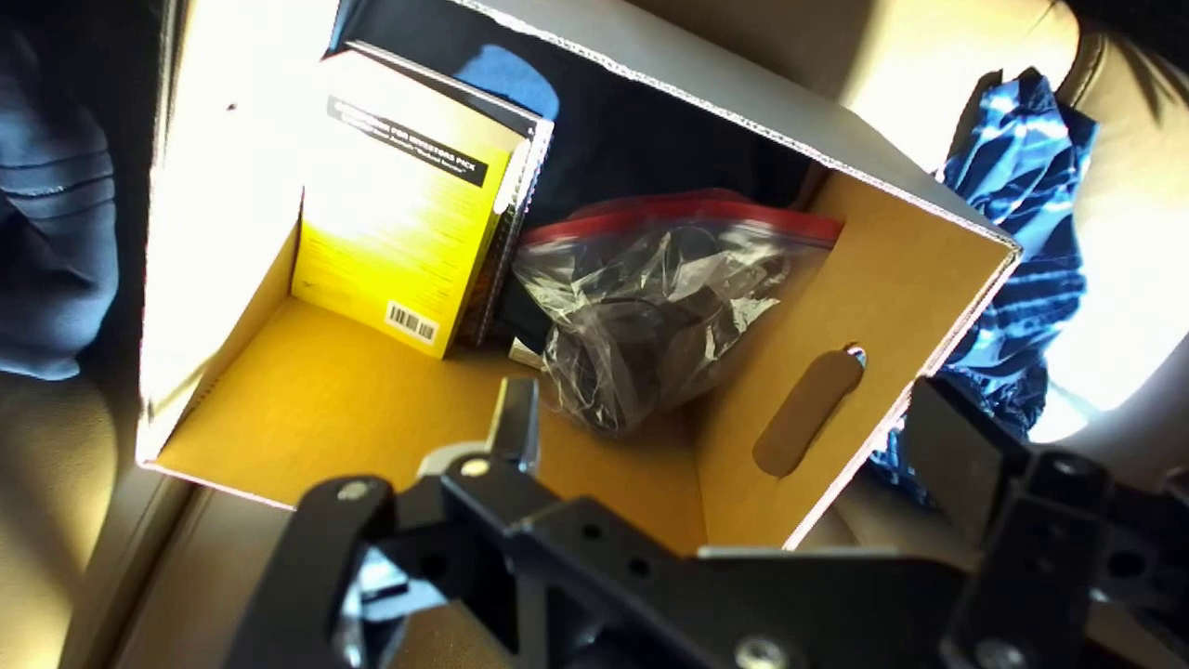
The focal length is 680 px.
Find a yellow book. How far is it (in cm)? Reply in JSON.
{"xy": [411, 193], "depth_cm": 50.0}
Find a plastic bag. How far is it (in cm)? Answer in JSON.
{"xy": [654, 272], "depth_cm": 54.4}
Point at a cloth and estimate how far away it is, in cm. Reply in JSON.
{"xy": [59, 272], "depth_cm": 35.0}
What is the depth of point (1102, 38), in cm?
61.8
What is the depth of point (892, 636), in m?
0.082
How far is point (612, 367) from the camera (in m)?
0.568
